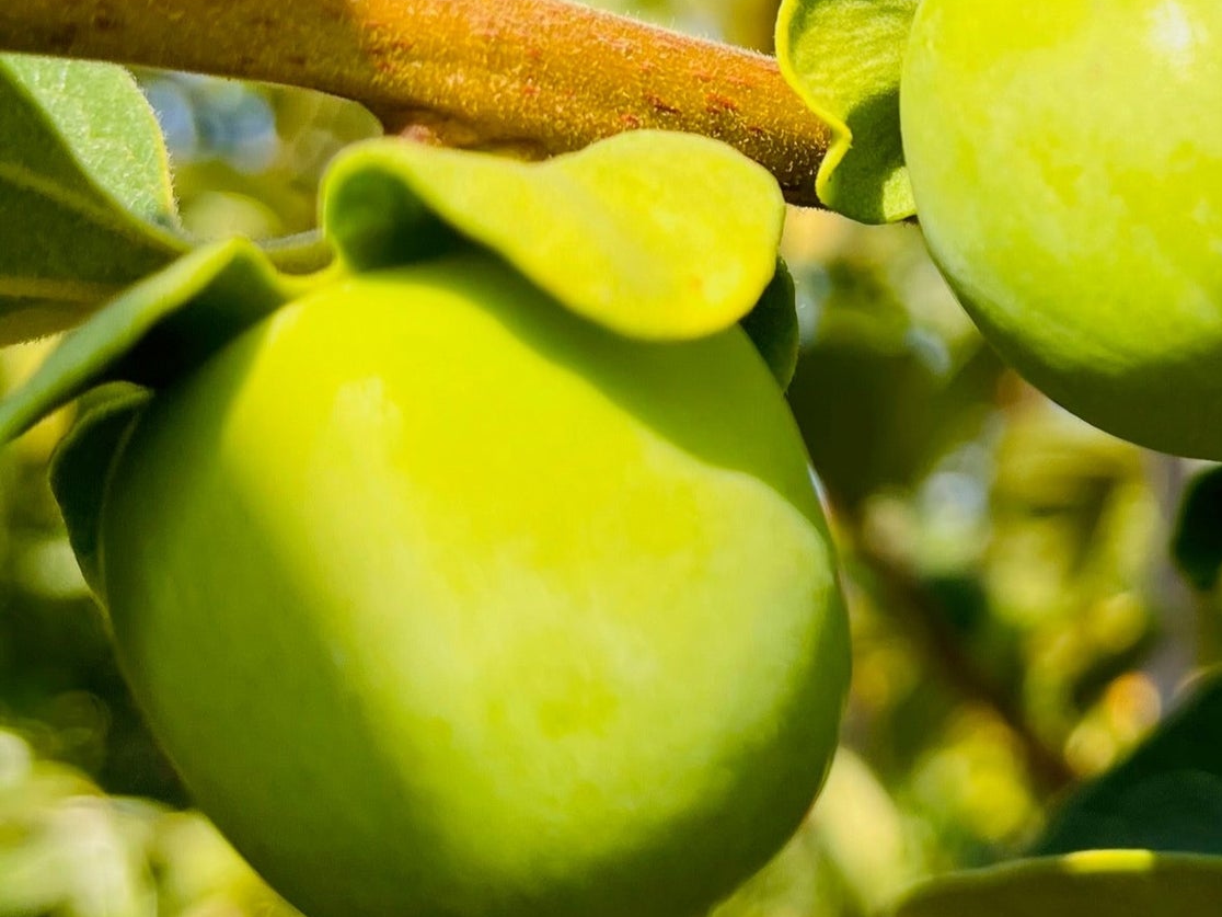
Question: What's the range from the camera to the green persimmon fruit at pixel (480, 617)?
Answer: Approx. 152 mm.

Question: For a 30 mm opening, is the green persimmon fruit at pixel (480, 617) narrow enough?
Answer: No.

